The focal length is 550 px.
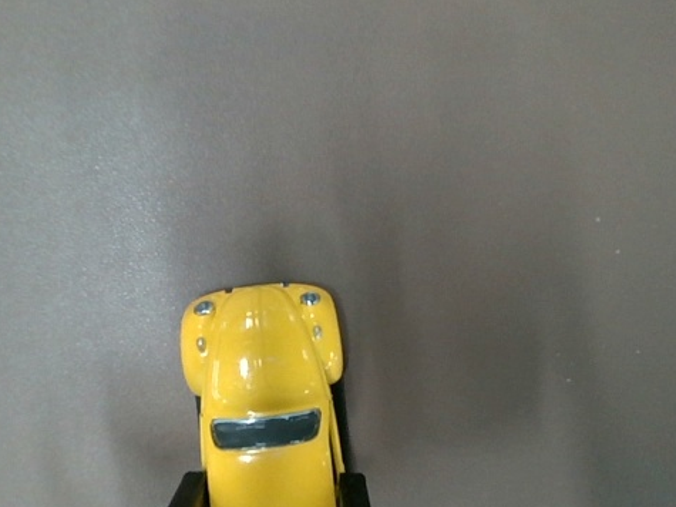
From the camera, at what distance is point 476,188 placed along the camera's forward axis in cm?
18.6

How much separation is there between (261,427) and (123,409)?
0.173 ft

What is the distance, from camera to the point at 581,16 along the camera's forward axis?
0.630ft

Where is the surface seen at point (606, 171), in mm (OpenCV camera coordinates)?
(90, -27, 193)

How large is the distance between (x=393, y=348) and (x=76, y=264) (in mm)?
104

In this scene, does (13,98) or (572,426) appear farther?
(572,426)

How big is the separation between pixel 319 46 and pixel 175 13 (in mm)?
45

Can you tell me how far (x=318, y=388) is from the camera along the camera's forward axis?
0.154 metres

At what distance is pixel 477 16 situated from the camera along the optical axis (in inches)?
7.34

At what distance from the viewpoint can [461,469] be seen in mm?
185

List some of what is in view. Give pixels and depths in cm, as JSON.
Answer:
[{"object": "car", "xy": [266, 373], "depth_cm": 14.9}]

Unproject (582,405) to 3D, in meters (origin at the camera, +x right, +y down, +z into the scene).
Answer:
(0.085, 0.053, 0.192)

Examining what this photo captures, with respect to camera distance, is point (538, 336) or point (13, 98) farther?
point (538, 336)

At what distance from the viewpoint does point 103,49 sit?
169 millimetres

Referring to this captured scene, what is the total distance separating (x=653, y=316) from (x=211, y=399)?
15.3cm

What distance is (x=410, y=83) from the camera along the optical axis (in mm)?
183

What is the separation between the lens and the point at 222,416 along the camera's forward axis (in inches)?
5.75
